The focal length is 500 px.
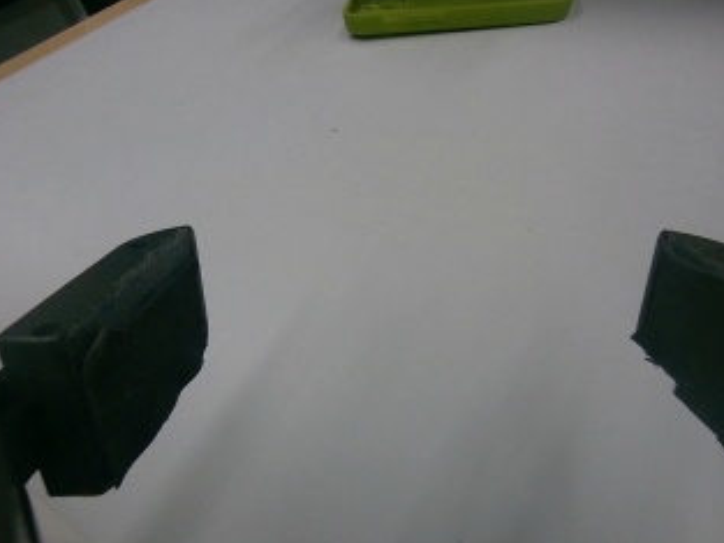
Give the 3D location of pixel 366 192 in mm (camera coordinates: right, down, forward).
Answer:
(3, -37, 239)

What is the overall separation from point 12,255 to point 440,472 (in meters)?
0.227

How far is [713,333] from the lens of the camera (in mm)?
74

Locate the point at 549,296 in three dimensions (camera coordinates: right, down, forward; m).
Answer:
(0.069, 0.009, 0.181)

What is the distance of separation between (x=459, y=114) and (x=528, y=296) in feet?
0.431

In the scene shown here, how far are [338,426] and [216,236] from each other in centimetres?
11.4

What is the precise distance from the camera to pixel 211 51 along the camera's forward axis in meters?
0.379

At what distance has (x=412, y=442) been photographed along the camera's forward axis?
0.153 meters

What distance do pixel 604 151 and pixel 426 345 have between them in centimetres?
13.7

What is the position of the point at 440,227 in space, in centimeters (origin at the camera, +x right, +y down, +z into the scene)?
(3.4, -1.9, 21.6)

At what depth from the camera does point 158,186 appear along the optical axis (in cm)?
26.9

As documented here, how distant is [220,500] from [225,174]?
6.66 inches

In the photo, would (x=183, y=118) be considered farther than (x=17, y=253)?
Yes

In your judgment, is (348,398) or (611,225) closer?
(348,398)

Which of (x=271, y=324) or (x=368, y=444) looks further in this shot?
(x=271, y=324)

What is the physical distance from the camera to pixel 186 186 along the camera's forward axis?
266 millimetres

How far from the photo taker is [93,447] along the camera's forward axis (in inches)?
2.66

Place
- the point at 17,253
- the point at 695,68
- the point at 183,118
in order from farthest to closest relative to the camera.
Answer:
1. the point at 183,118
2. the point at 695,68
3. the point at 17,253

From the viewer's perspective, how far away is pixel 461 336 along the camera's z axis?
17.7 centimetres

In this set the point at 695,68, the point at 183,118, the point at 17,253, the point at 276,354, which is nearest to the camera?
the point at 276,354

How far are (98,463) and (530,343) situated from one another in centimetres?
13.8

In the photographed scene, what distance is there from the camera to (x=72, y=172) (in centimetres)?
29.4

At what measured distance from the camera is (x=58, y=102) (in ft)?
1.175
